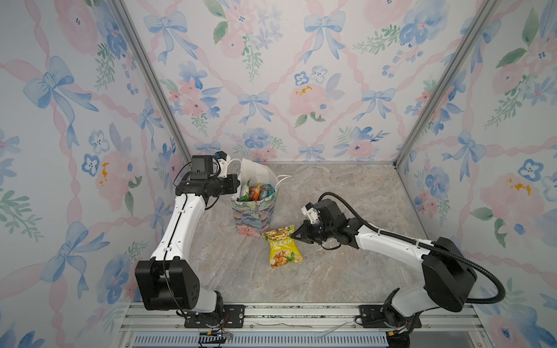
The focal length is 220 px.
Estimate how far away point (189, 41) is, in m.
0.80
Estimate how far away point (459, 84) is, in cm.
84.3
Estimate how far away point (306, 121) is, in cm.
106.9
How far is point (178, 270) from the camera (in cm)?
41.1
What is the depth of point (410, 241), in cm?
49.8
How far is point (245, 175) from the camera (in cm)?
94.8
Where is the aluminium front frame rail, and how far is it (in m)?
(267, 324), 0.743 m
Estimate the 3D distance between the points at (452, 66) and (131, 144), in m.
1.24
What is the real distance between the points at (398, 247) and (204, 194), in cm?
49.8
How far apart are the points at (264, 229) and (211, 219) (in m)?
0.27
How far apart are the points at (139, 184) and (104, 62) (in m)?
0.40
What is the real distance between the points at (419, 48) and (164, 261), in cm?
108.3
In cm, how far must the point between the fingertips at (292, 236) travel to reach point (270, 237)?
8.1
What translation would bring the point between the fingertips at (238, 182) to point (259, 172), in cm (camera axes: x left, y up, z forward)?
-7.4, 4.1, 5.5
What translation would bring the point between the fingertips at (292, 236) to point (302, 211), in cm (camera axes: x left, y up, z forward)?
-3.8, 9.5, -0.6
